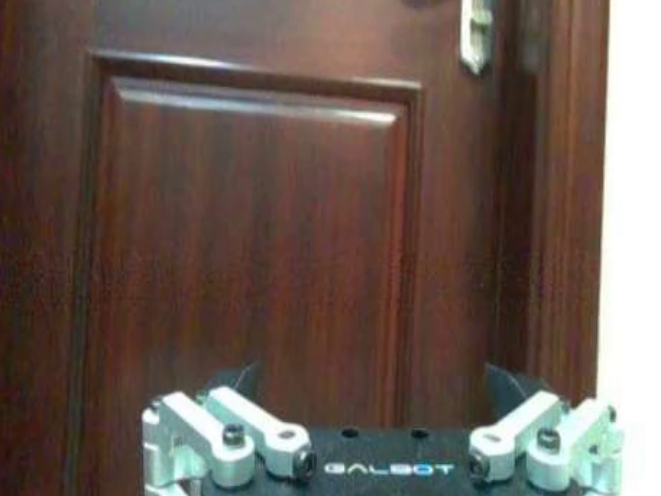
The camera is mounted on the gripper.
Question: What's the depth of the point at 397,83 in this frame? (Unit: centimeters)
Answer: 63.8 cm

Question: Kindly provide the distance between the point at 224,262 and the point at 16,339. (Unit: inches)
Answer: 10.7 in

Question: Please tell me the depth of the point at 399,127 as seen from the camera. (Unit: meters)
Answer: 0.640 m

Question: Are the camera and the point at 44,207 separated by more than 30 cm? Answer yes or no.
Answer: yes

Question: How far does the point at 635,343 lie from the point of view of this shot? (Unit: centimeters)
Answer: 54.3 cm

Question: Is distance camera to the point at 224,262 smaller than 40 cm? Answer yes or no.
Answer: no

